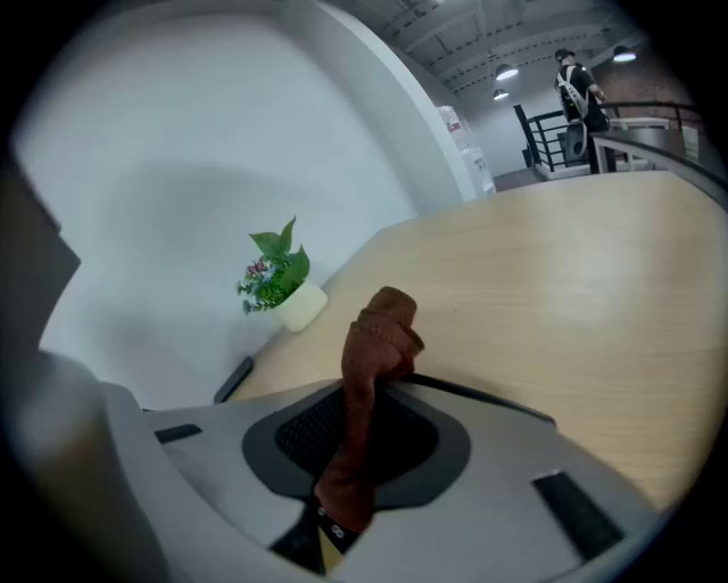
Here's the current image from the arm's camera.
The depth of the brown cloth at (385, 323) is 10.0 centimeters.
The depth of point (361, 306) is 31.3 centimeters.
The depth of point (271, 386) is 26.4 centimeters.
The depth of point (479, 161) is 118.3 centimeters.
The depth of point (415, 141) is 75.8 centimeters.
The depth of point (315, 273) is 53.4 centimeters.
